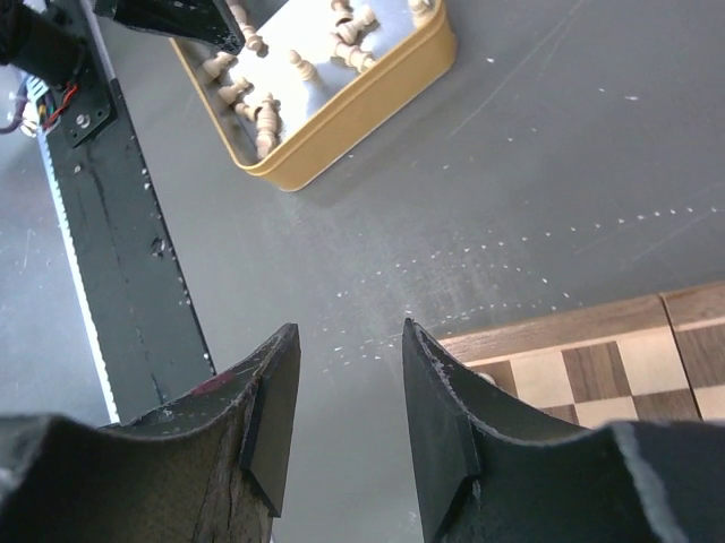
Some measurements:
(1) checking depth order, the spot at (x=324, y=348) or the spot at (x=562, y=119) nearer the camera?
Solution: spot at (x=562, y=119)
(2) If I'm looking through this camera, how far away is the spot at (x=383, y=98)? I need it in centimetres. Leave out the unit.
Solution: 32.4
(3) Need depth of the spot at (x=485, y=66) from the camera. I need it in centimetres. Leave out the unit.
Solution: 32.3
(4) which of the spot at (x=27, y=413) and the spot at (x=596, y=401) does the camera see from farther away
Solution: spot at (x=27, y=413)
